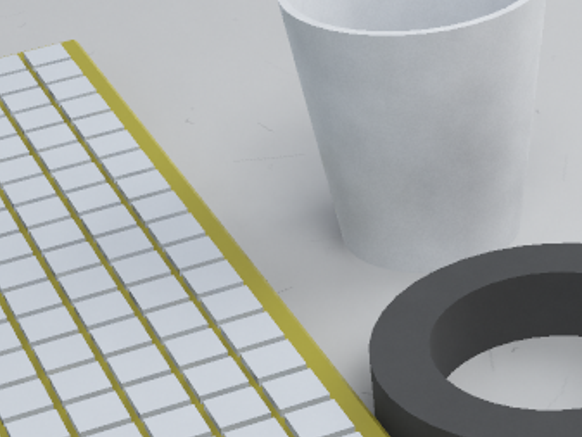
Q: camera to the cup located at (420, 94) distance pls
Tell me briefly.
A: Close to 64.6 cm.
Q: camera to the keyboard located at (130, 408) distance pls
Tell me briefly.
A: 61.2 cm.
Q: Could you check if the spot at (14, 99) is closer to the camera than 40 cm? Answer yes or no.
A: No.
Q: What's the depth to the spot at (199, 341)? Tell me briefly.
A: Estimated at 63.6 cm.
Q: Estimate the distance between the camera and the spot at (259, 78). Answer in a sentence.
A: It's about 84.2 cm away.
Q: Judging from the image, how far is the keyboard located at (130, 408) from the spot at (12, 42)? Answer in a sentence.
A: That's roughly 32.9 cm.
